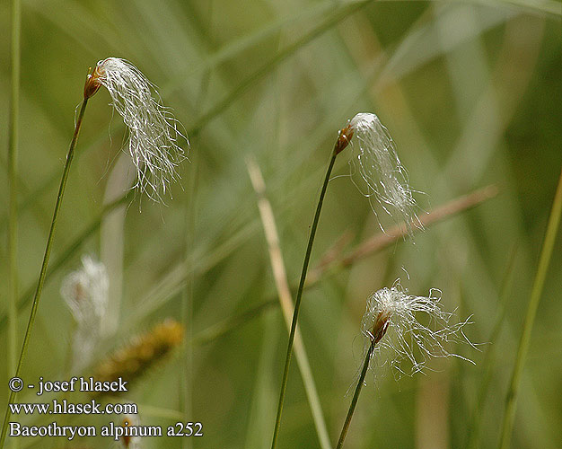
The dried pale stem near (349,261) is how far from the camera? Say it as you would aloud.
=> Twenty-two centimetres.
The cottongrass flower head near (142,124) is how far from the camera? Say it as you would aloud.
=> Fifteen centimetres.
The spot at (144,109) is how far from the camera? Say it as you would aloud.
=> Fifteen centimetres.
The spot at (85,327) is how far from the camera? Say it as you would aloud.
=> Twenty centimetres.
The spot at (153,154) is how far from the camera? Say it as you would aloud.
=> Fifteen centimetres.
The spot at (213,252) is how far from the camera? Say it as you would aloud.
=> Twenty-three centimetres.
